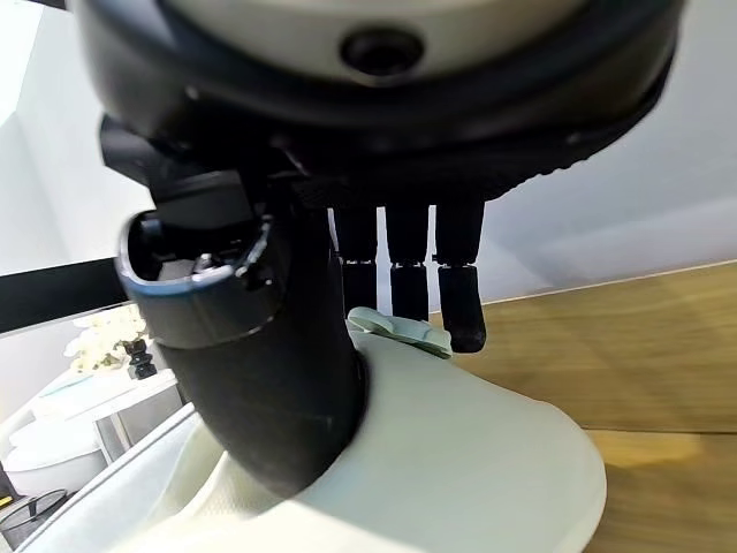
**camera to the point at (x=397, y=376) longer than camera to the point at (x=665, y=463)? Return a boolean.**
false

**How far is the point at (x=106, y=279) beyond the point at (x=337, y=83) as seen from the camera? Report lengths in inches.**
5.3

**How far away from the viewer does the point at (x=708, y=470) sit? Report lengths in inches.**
5.7

